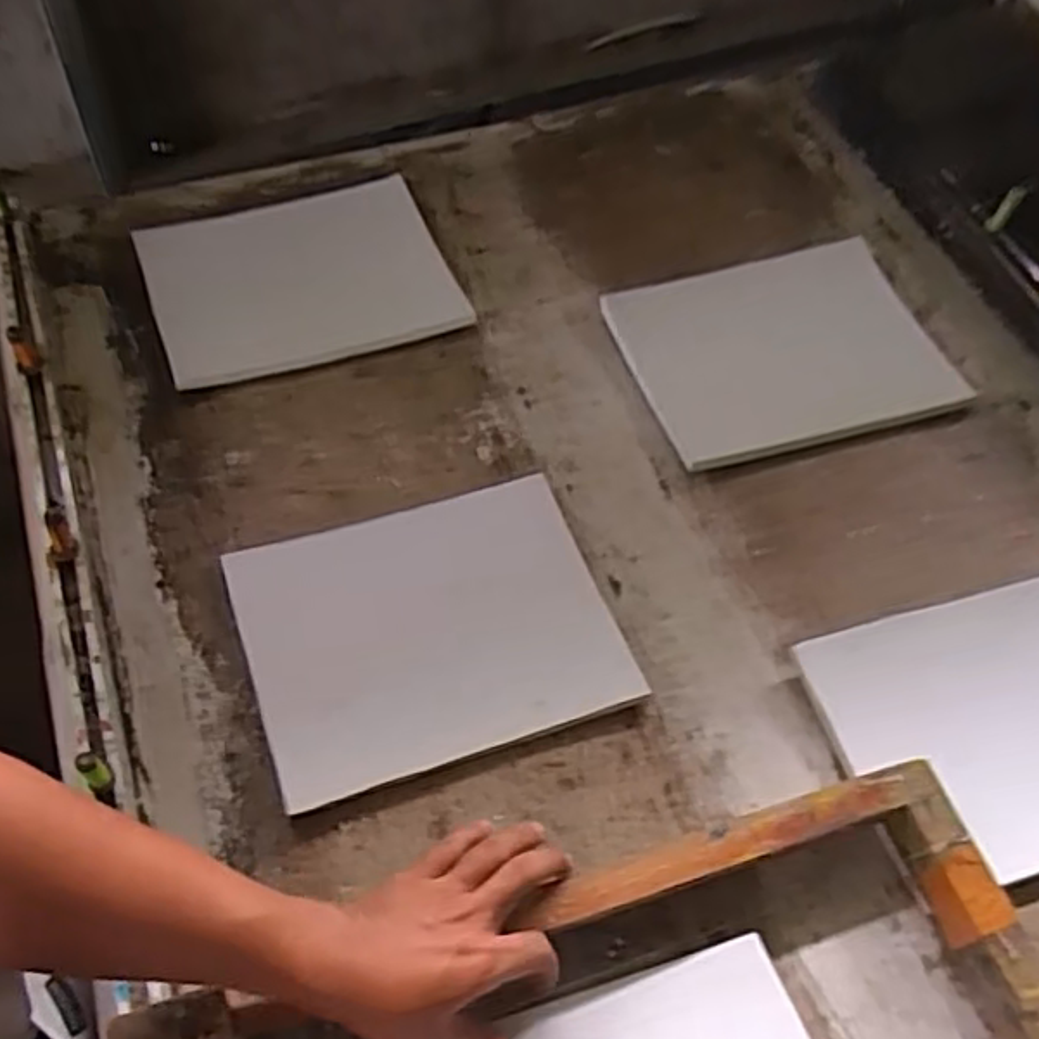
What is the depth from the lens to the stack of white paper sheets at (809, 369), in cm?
87.0
